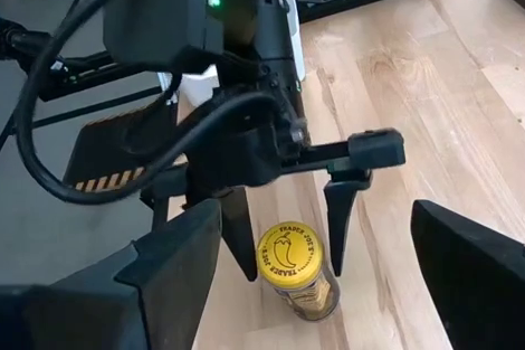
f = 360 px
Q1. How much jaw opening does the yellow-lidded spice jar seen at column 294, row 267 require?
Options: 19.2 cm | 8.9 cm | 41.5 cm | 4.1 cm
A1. 4.1 cm

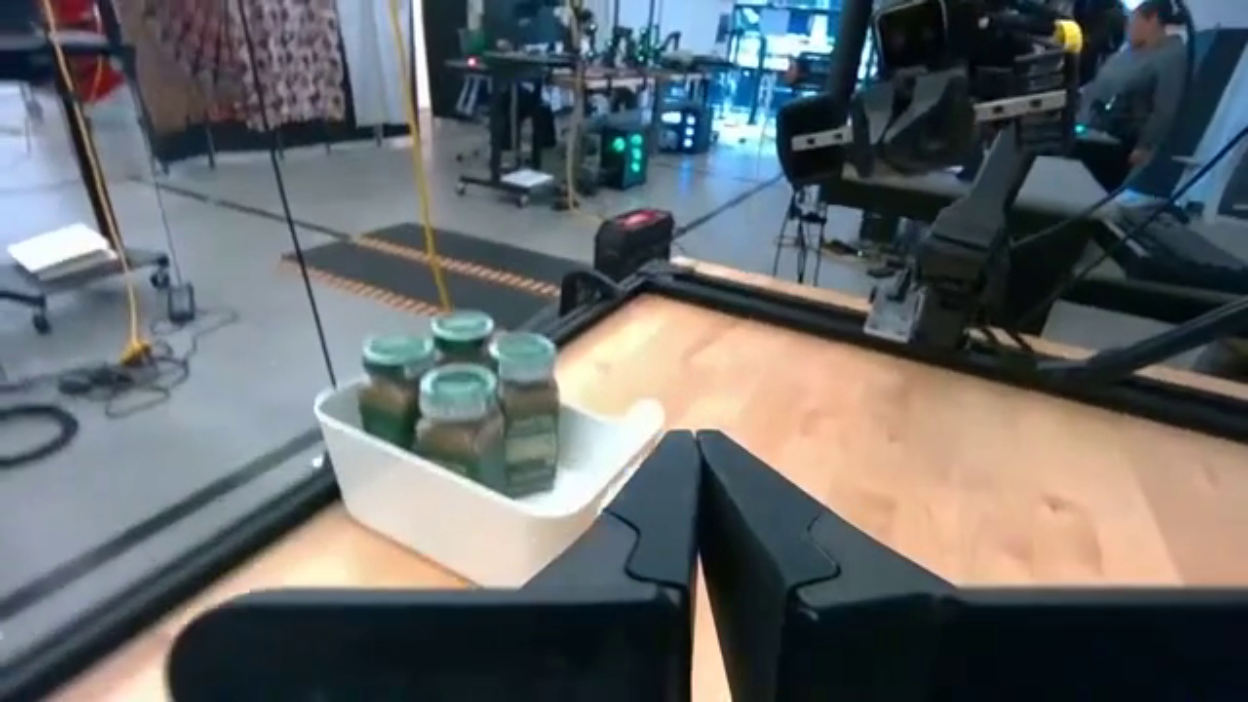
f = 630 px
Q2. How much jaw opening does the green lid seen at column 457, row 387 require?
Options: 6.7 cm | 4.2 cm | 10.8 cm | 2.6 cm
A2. 4.2 cm

